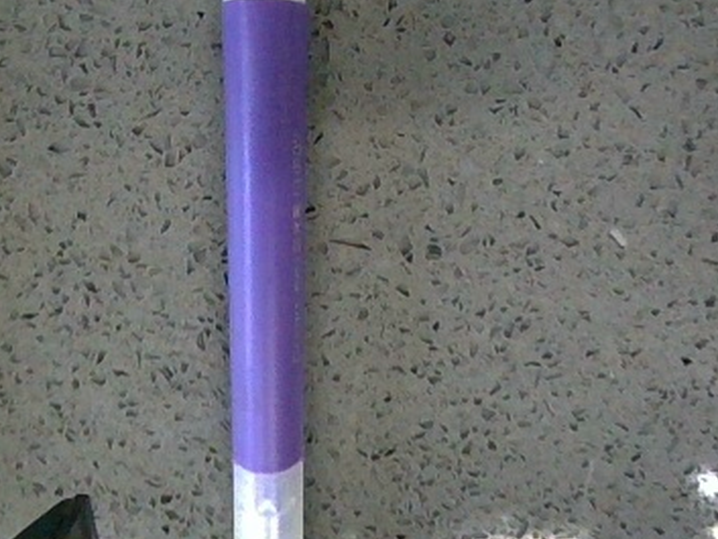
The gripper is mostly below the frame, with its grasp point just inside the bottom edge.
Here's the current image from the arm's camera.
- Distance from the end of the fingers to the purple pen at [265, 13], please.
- 0.096 meters.
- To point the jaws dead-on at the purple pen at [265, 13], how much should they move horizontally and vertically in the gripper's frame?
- Left 0.022 meters and up 0.049 meters.
